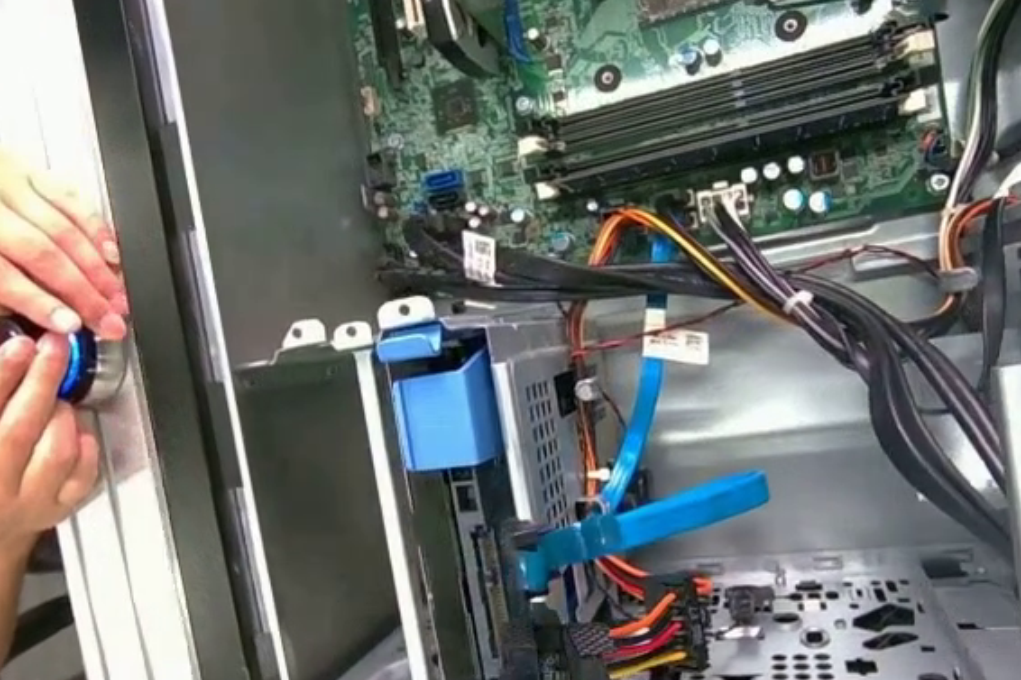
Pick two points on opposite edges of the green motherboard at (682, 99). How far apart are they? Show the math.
Real size ≈ 24.9 cm
Edge pixels: (361, 99), (942, 99)
Size in the image = 942 - 361 = 581 px
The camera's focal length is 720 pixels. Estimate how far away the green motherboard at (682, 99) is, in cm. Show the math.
Distance = focal length · real size / size in the image = 720 · 24.9 / 581 = 30.9 cm
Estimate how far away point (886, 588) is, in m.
0.291
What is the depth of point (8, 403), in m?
0.393
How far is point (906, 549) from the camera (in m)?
0.306
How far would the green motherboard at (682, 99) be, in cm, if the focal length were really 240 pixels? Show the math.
Distance = focal length · real size / size in the image = 240 · 24.9 / 581 = 10.3 cm
